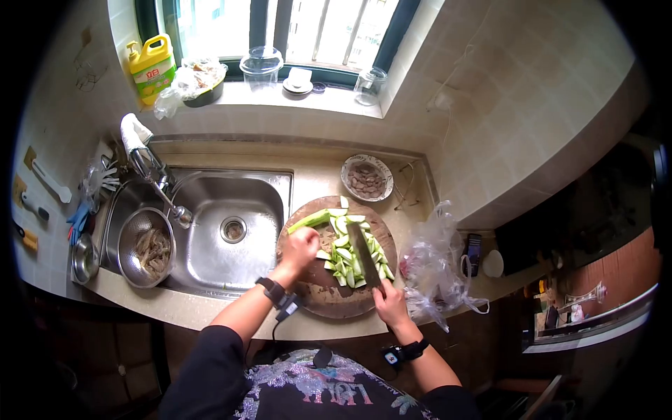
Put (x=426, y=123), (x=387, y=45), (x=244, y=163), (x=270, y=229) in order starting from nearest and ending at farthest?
(x=387, y=45) < (x=426, y=123) < (x=244, y=163) < (x=270, y=229)

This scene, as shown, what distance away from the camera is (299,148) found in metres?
0.690

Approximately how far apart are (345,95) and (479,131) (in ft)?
1.374

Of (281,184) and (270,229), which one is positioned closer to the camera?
(281,184)

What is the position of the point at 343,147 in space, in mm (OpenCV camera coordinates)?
(9, -175, 713)

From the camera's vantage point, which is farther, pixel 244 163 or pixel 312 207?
pixel 244 163

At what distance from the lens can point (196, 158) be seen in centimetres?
64.6

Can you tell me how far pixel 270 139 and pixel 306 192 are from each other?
217 millimetres

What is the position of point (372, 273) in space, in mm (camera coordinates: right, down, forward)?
(71, 165, 461)

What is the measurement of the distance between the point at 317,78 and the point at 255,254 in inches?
25.77

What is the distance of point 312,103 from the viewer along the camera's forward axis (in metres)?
0.567

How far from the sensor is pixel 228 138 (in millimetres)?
626

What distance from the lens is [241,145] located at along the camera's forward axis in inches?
25.76

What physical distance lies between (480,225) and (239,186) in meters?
0.974

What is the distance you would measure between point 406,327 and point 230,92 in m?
0.772

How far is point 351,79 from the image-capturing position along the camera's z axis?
22.98 inches

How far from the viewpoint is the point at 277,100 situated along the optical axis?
0.546m

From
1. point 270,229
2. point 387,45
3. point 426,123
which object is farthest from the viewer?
point 270,229

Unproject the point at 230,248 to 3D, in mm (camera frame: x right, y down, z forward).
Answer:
(-424, 187, 735)

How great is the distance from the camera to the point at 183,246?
646 mm

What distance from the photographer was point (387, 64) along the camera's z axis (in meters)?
0.548

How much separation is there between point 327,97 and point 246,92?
0.820ft

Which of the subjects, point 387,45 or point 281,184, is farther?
point 281,184
